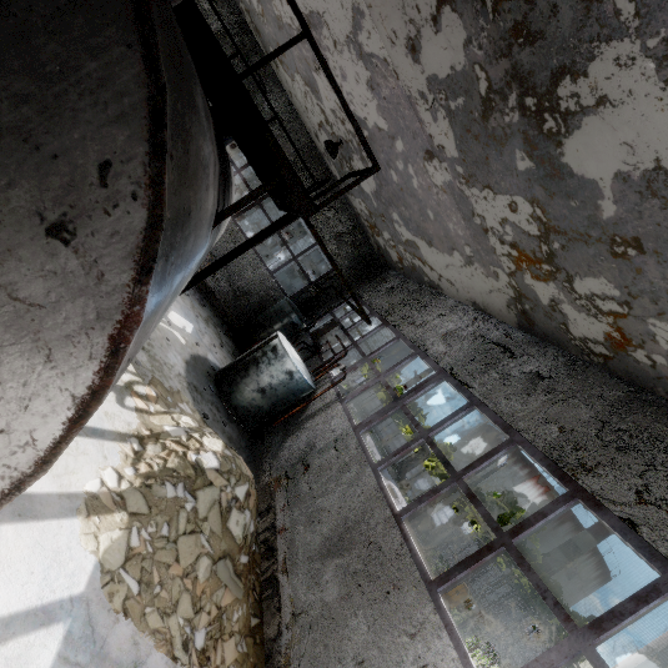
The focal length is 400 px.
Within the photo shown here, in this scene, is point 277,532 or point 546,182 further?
point 277,532

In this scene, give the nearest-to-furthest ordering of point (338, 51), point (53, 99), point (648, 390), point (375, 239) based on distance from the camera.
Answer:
point (53, 99)
point (648, 390)
point (338, 51)
point (375, 239)

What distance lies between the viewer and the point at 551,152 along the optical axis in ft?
16.1

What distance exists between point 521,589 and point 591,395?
147 ft

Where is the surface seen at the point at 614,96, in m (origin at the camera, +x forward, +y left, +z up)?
(3.79, -2.65, 2.24)

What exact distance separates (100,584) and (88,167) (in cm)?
459

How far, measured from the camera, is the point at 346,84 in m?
9.25

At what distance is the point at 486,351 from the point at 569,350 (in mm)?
1737

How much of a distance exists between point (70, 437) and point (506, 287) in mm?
8181

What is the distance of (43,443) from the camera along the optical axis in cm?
144

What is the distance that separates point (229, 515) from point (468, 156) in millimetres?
6883

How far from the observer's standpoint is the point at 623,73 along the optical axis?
11.8 ft

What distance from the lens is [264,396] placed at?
10610mm

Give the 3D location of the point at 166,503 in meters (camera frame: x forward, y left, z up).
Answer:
(5.40, 2.26, -2.30)

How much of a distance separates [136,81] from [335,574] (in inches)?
272

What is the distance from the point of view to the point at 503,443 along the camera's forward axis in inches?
263

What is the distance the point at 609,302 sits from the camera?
5.61 m

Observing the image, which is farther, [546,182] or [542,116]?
[546,182]

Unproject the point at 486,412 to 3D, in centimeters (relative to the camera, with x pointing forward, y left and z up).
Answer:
(744, -282, -146)

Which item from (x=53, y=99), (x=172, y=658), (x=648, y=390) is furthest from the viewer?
(x=648, y=390)

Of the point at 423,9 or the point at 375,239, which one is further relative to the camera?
the point at 375,239

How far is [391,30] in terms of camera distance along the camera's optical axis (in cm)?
637

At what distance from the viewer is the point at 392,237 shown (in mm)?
13522
